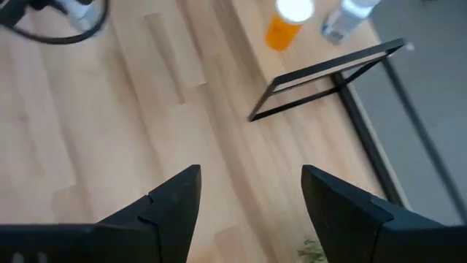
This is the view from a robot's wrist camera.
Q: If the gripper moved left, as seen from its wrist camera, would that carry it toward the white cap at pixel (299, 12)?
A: no
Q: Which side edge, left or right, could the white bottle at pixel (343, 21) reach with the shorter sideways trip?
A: right
